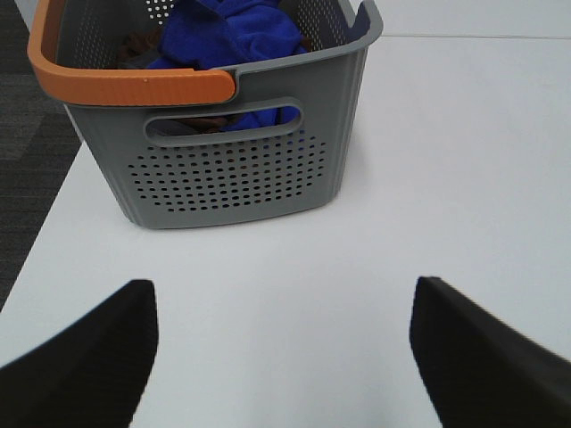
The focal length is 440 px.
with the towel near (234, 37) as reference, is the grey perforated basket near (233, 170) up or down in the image Down
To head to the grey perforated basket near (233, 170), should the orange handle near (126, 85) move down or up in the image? Down
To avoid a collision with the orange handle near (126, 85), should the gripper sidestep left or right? Right
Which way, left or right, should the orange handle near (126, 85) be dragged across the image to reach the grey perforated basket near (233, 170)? Right
